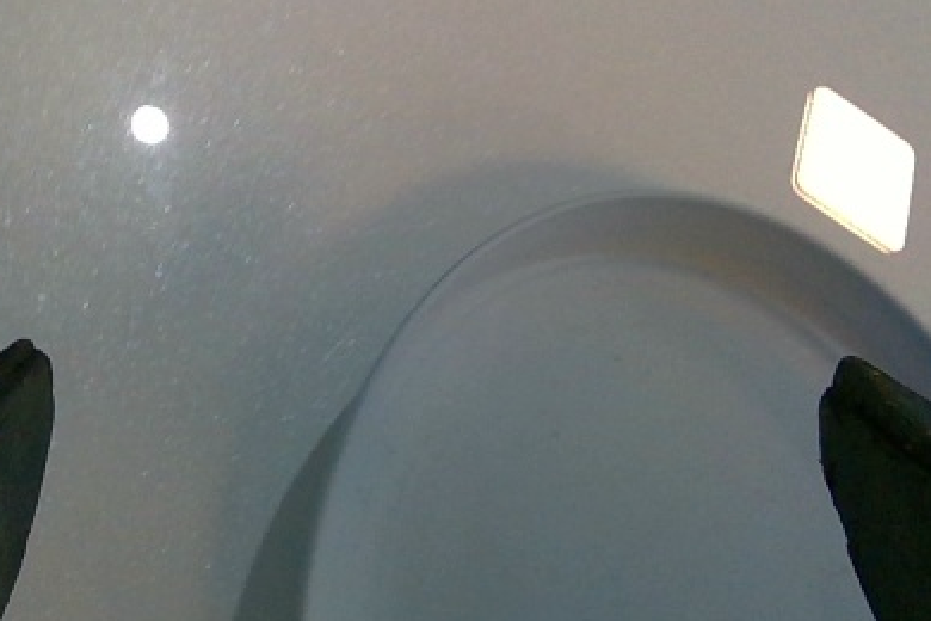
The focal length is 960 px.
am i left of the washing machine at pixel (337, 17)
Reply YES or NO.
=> NO
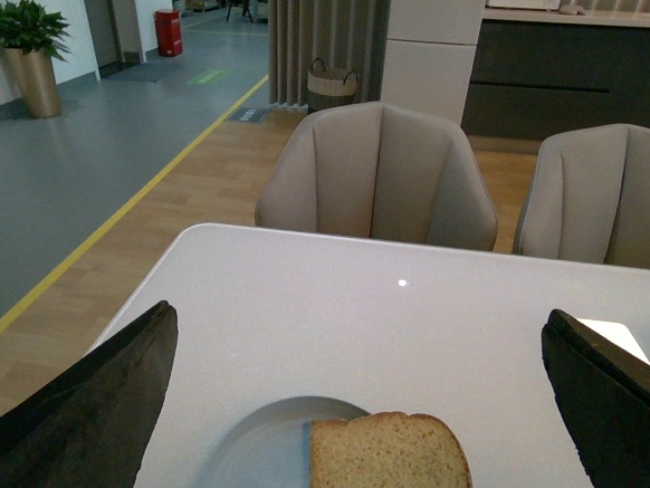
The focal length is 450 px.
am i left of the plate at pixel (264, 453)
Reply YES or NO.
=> NO
